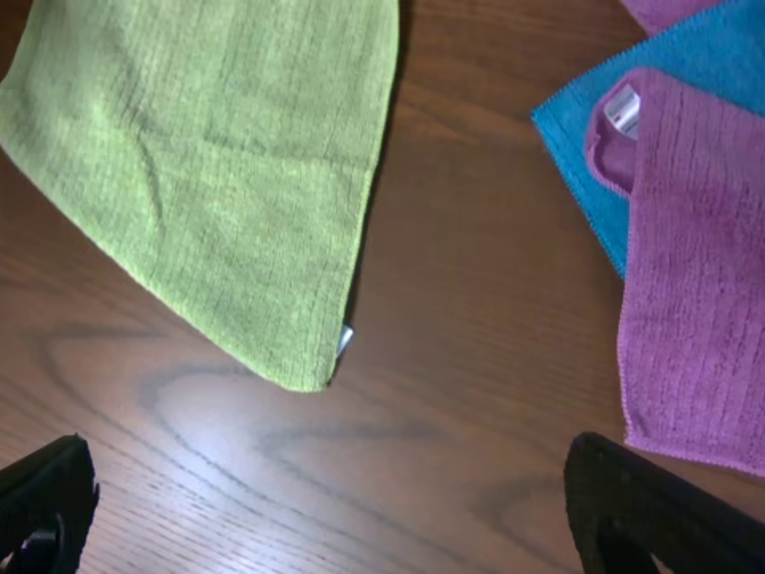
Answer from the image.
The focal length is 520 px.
**To line up with the small white tag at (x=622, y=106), does the gripper go right or left?**
right

**Would the gripper be moving toward the purple cloth at (x=725, y=180) if it traveled left? (Y/N)**
N

